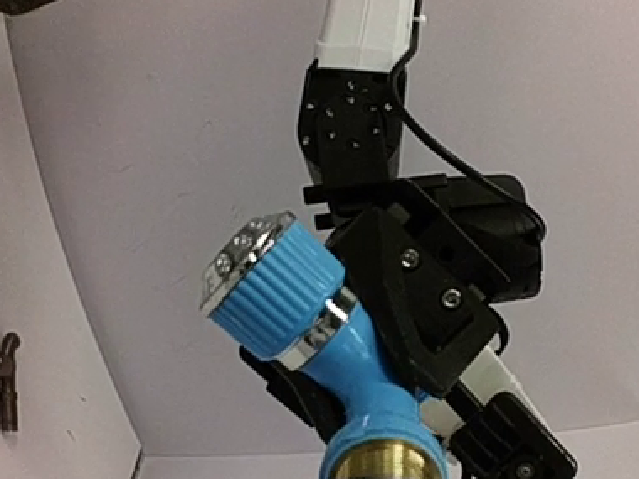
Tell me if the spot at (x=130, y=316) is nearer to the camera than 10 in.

no

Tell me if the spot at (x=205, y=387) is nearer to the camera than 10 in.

no

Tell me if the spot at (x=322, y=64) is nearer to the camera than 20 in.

yes

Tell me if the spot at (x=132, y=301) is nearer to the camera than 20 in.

no

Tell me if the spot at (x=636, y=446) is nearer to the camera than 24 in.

no

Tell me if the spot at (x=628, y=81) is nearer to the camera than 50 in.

yes

